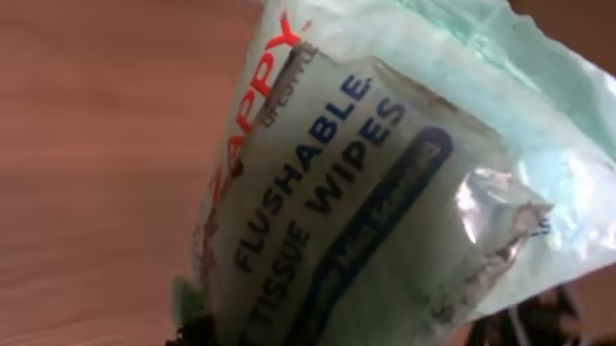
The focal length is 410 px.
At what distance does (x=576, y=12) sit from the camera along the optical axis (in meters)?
0.788

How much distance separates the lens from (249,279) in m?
0.065

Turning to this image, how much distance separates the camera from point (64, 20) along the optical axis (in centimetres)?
33.0

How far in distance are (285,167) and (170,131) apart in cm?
34.8

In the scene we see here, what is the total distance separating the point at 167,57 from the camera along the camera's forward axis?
1.268 ft

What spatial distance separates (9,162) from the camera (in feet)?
0.986

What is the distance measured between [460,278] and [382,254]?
11 millimetres

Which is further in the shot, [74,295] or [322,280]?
[74,295]

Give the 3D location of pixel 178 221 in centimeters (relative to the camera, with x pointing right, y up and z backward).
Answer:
(-12.1, -4.5, -38.4)

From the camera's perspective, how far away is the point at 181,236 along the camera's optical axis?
386 mm

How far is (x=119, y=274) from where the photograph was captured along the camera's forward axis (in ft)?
1.140

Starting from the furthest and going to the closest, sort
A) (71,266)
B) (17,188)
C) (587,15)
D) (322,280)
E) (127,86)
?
(587,15)
(127,86)
(71,266)
(17,188)
(322,280)

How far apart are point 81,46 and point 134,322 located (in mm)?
238

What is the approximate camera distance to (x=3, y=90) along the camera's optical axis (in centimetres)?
30.1

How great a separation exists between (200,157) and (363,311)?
14.32 inches

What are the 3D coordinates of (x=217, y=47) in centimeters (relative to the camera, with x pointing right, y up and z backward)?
(-9.3, 12.9, -42.2)

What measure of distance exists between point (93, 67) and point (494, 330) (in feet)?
1.461

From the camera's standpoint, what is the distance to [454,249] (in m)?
0.055

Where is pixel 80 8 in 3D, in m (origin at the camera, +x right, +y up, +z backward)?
(-0.190, 0.138, -0.339)

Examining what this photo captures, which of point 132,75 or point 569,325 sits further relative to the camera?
point 569,325

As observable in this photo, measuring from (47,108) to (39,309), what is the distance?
0.155m

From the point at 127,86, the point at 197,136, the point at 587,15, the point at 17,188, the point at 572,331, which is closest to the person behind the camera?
the point at 17,188

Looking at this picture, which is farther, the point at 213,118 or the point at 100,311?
the point at 213,118
